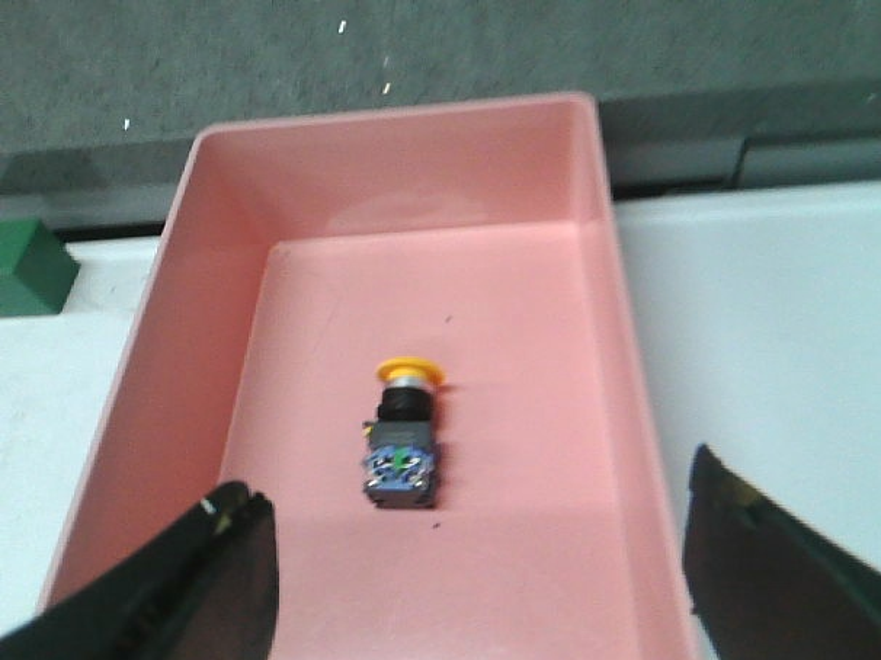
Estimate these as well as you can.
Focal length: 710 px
<question>How far must the end effector move forward until its tips are level with the yellow cap at (401, 367)?</question>
<answer>26.8 cm</answer>
<question>Forward gap along the approach axis between gripper tips and the pink bin at (340, 243)?</question>
<answer>39.4 cm</answer>
<question>sideways offset the yellow cap at (401, 367) vs gripper</question>
<answer>left: 3.8 cm</answer>
<question>Operator question: is the pink bin at (340, 243) to the gripper's left in this view?</question>
<answer>yes</answer>
